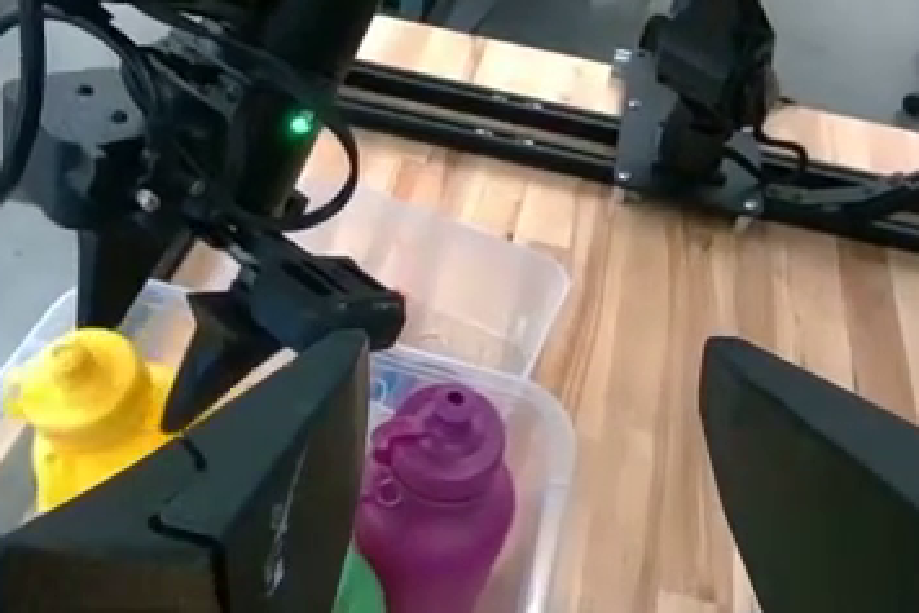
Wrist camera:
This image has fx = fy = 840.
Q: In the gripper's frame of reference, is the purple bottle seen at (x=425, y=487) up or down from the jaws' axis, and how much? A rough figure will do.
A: down: 147 mm
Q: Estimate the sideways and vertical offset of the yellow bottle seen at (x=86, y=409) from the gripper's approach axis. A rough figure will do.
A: left: 154 mm, down: 114 mm
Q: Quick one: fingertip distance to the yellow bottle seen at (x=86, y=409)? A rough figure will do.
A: approx. 264 mm
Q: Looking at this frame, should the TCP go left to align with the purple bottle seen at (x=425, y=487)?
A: yep
